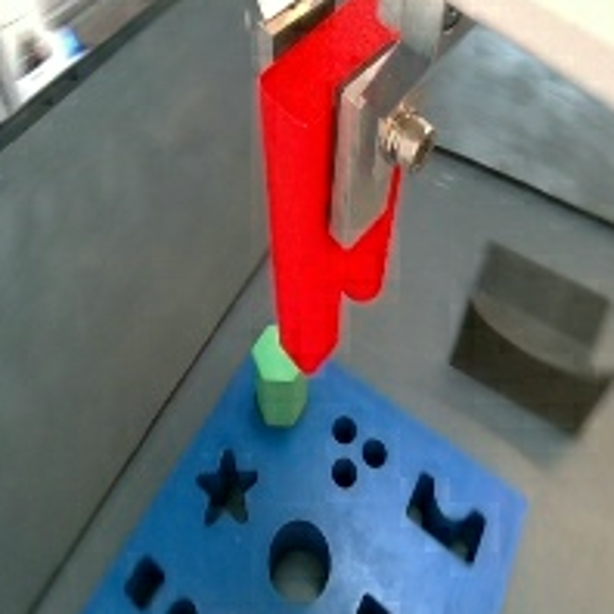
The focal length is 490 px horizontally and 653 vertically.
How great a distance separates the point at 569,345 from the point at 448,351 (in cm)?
11.6

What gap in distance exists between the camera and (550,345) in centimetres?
47.6

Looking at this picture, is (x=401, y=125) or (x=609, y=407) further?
(x=609, y=407)

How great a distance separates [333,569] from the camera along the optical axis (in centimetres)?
33.5

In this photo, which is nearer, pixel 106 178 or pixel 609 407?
pixel 106 178

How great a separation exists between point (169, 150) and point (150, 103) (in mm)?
36

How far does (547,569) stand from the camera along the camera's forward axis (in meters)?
0.385

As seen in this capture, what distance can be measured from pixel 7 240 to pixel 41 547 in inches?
7.03

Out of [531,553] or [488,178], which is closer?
[531,553]

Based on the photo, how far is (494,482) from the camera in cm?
36.5

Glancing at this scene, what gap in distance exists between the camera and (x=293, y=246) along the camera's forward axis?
147 mm

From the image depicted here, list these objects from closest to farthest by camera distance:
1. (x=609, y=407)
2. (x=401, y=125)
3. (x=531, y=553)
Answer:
1. (x=401, y=125)
2. (x=531, y=553)
3. (x=609, y=407)

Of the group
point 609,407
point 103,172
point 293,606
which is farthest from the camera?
point 609,407

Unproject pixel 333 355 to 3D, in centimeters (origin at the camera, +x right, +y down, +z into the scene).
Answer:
(2.5, 3.5, 47.6)

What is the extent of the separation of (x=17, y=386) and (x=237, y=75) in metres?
0.315

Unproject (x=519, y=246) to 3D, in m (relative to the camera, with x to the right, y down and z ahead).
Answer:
(0.237, -0.051, 0.547)

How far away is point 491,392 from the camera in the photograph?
459 millimetres

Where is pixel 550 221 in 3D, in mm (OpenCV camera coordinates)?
(282, -75, 566)

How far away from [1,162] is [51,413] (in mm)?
152

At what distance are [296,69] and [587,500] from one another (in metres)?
0.407

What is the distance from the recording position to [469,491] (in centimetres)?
36.1

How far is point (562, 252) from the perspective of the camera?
0.543 m

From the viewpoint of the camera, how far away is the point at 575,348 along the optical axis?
474 millimetres
